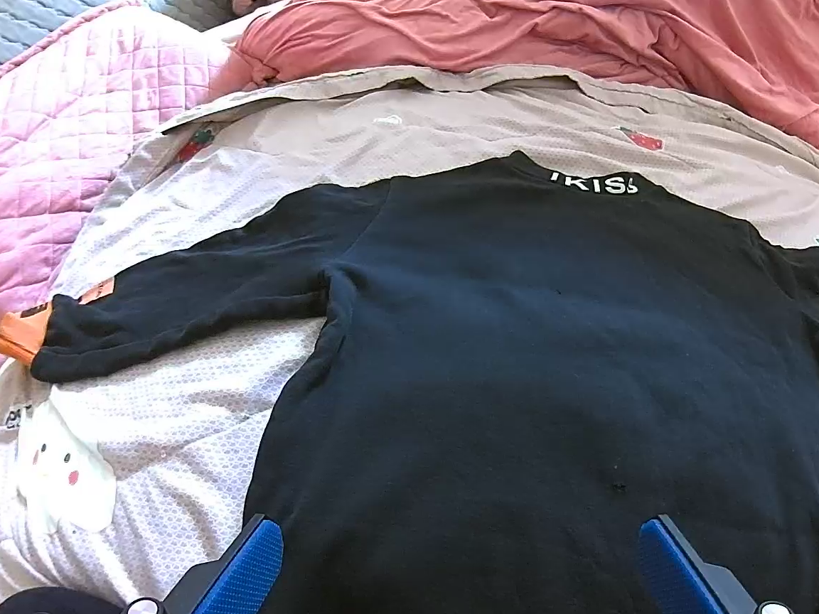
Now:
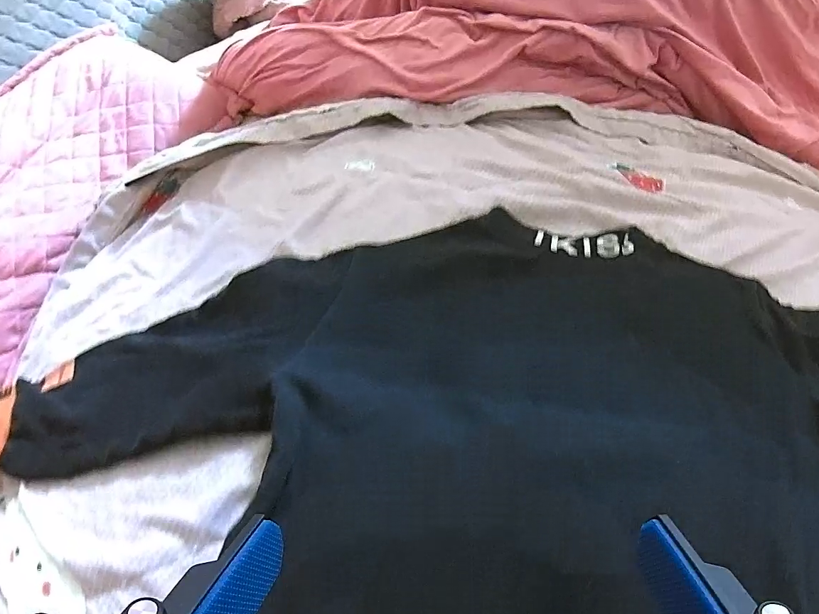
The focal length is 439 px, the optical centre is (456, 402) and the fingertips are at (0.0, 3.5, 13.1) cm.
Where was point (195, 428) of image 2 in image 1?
[247, 314]
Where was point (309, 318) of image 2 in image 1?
[354, 228]
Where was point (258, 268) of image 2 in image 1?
[303, 192]
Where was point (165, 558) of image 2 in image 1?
[210, 427]
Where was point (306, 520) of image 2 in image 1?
[359, 376]
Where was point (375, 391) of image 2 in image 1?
[417, 280]
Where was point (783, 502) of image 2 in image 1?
[781, 389]
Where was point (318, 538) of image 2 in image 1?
[367, 392]
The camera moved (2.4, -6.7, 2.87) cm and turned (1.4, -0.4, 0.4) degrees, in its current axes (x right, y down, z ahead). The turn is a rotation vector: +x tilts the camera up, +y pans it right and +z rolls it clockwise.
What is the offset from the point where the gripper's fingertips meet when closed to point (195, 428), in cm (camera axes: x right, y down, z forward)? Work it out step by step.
In image 1: (247, 314)
Lens distortion: too large to triangulate
Depth ≈ 23.3 cm
Right of the camera ≈ -15.9 cm
Down from the camera ≈ 1.6 cm
From the fingertips = (right, down, depth) - fingertips = (-15.9, 1.6, 23.3) - (0.0, 3.5, 13.1) = (-15.9, -1.9, 10.2) cm
If I closed now, would that point be between the fingertips? no
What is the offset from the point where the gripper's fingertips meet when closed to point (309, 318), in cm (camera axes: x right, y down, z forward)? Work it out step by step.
In image 1: (354, 228)
Lens distortion: too large to triangulate
Depth ≈ 28.8 cm
Right of the camera ≈ -10.2 cm
Down from the camera ≈ -5.8 cm
From the fingertips = (right, down, depth) - fingertips = (-10.2, -5.8, 28.8) - (0.0, 3.5, 13.1) = (-10.2, -9.3, 15.7) cm
If I closed now, would that point be between the fingertips? no
